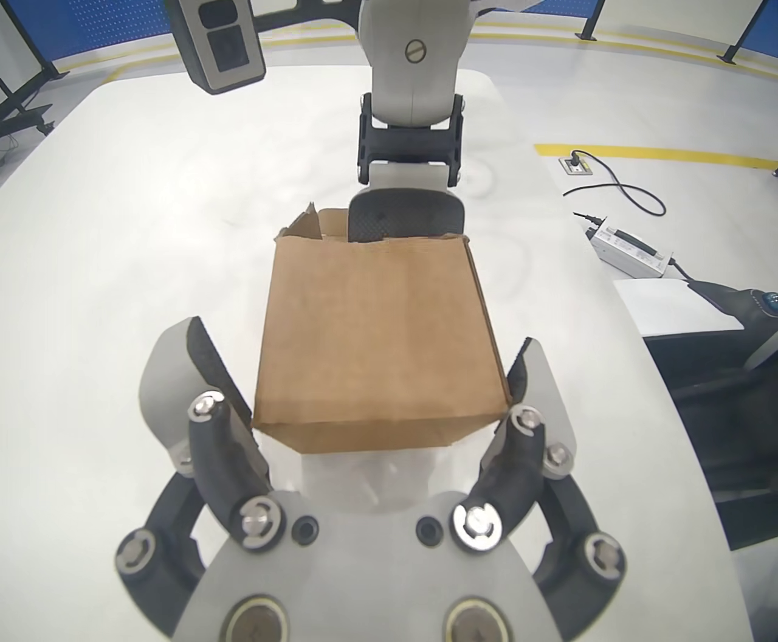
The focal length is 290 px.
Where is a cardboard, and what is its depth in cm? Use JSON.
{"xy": [379, 353], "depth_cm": 9.7}
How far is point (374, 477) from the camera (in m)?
0.151
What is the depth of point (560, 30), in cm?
213.4
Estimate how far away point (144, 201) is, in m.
0.260
